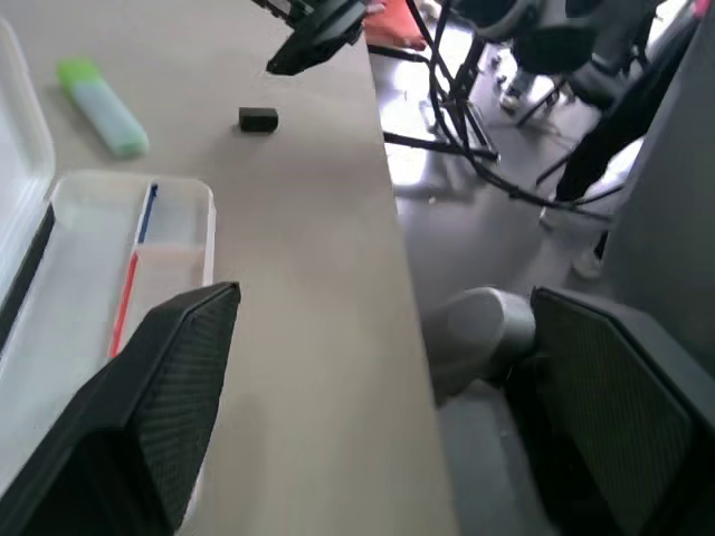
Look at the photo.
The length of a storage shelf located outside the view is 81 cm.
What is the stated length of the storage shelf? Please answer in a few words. 81 cm
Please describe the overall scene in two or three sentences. The view looks down along a pale tabletop that holds an open, translucent plastic case, a pale object with a green end and a small black block. Dark gripper fingers with ridged pads extend into the lower part of the image. Beyond the table edge, a grey floor, dark cables, equipment and part of a person in dark trousers are visible.
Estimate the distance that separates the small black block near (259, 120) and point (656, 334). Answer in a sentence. Measured point to point, the small black block near (259, 120) and point (656, 334) are 32.4 centimeters apart.
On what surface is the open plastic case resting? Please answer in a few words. On the pale tabletop.
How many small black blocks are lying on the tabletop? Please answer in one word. One
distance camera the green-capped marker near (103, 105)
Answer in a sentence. In this image, the depth of the green-capped marker near (103, 105) is roughly 31.1 centimeters.
